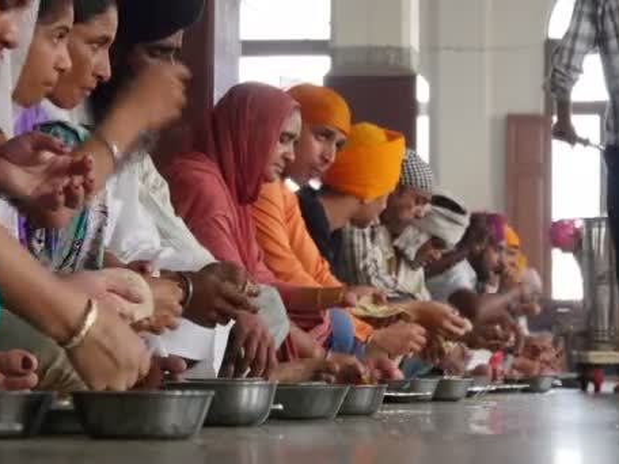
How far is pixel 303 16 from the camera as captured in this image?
1217cm

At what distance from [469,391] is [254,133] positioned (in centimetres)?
113

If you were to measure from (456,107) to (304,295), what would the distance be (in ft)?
26.9

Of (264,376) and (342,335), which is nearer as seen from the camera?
(264,376)

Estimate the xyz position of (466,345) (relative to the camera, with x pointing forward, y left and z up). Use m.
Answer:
(6.07, -0.58, -0.42)

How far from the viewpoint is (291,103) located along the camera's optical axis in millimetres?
4199

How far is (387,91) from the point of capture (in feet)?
27.8

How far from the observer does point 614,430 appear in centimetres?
286

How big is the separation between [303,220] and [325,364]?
169 cm

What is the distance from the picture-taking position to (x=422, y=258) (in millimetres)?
6240

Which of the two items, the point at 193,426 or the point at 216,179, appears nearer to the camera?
the point at 193,426

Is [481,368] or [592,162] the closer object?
[481,368]

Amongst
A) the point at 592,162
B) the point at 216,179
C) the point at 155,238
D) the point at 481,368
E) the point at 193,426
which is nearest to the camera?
the point at 193,426

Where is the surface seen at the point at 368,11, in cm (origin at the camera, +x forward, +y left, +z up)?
(892, -32, 120)

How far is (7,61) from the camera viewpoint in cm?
265

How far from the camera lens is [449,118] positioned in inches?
474

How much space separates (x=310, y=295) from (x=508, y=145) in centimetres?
811

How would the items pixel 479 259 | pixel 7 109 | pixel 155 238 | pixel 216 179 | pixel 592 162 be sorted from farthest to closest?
1. pixel 592 162
2. pixel 479 259
3. pixel 216 179
4. pixel 155 238
5. pixel 7 109

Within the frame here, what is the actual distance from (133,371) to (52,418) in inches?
7.2

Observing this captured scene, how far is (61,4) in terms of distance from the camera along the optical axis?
104 inches

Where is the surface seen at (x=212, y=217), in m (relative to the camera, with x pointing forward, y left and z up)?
(3.84, 0.23, 0.03)

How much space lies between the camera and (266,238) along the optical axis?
14.6 feet

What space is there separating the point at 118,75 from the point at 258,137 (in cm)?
89
